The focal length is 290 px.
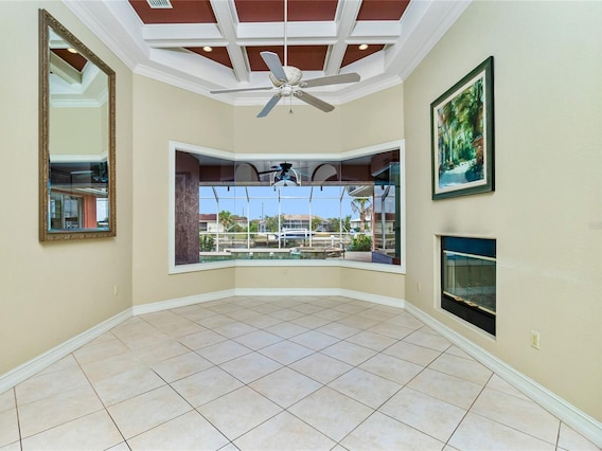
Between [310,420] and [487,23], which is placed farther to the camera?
[487,23]

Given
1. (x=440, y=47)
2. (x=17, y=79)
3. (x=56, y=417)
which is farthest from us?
(x=440, y=47)

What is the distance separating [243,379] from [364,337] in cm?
149

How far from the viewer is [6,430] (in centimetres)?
168

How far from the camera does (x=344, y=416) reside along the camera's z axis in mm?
1901

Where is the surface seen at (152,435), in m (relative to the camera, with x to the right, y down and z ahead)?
(-0.88, 1.24, 1.68)

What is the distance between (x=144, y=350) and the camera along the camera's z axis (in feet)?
9.21

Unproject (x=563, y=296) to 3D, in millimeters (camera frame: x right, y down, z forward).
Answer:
(1687, 463, 1974)

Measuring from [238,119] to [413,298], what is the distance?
156 inches

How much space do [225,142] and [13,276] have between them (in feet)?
11.0

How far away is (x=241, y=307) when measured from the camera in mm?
4362

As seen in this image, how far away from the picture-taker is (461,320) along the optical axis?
310 centimetres

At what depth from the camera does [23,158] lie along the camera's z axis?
7.57 feet

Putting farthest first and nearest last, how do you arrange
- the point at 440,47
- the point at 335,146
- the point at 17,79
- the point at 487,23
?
the point at 335,146, the point at 440,47, the point at 487,23, the point at 17,79

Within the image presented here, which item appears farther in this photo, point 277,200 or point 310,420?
point 277,200

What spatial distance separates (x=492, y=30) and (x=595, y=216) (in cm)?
182

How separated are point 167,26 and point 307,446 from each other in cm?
458

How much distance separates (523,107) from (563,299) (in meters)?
1.39

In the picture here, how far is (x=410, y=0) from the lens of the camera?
3.32 metres

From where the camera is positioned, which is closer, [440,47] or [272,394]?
[272,394]

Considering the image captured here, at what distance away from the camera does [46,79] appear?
249cm

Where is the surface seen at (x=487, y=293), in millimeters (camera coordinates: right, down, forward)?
(1706, 632, 2784)

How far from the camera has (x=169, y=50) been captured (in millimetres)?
4003
